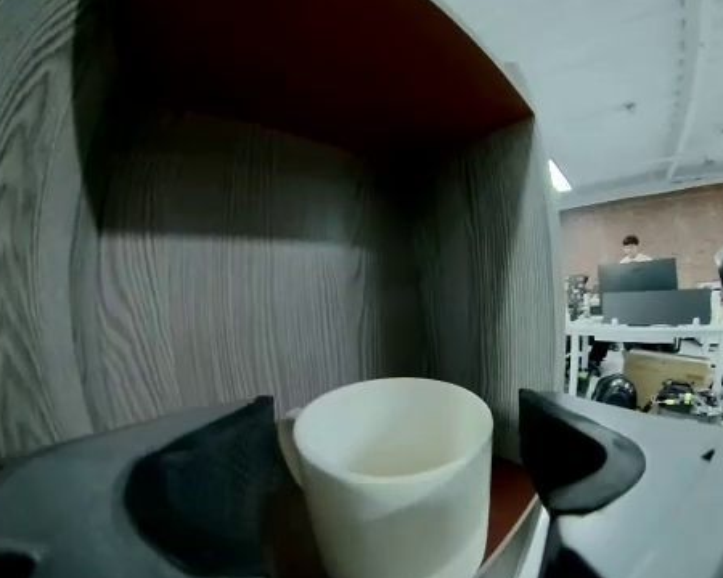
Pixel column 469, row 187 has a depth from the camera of 0.183 m.
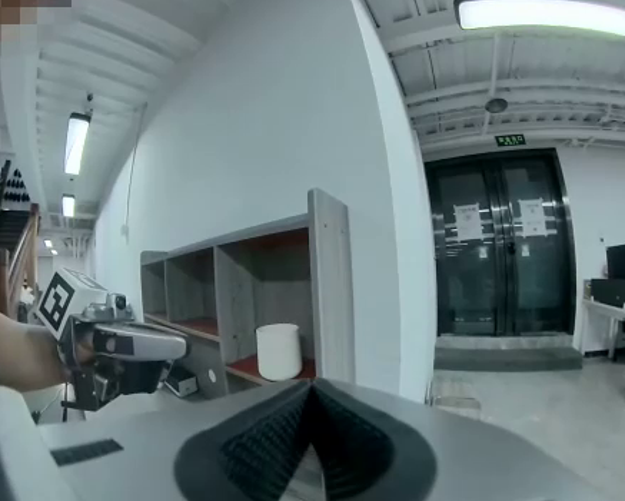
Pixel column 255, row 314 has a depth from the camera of 0.521 m.
